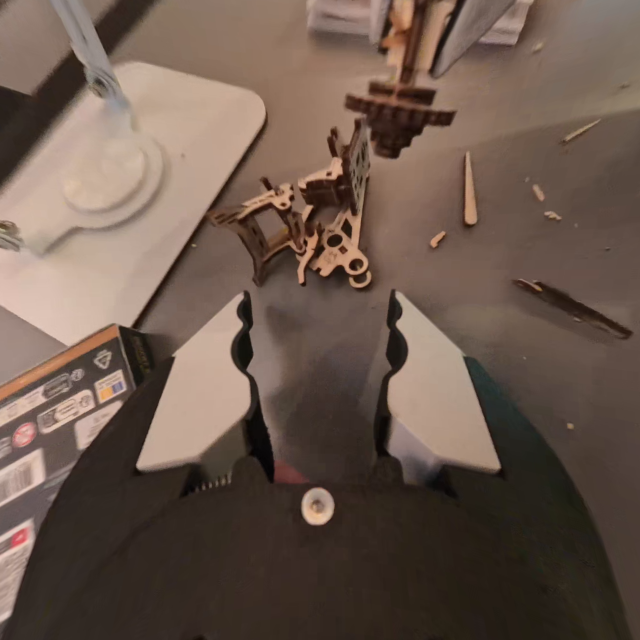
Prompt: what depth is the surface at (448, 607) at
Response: In camera coordinates, the surface at (448, 607) has a depth of 1.5 inches.

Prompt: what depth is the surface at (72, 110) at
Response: In camera coordinates, the surface at (72, 110) has a depth of 9.3 inches.

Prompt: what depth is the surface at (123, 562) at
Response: In camera coordinates, the surface at (123, 562) has a depth of 1.7 inches.

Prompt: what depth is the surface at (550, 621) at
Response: In camera coordinates, the surface at (550, 621) has a depth of 1.5 inches.

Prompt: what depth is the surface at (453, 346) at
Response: In camera coordinates, the surface at (453, 346) has a depth of 3.7 inches.

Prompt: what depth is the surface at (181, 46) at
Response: In camera coordinates, the surface at (181, 46) has a depth of 9.5 inches.

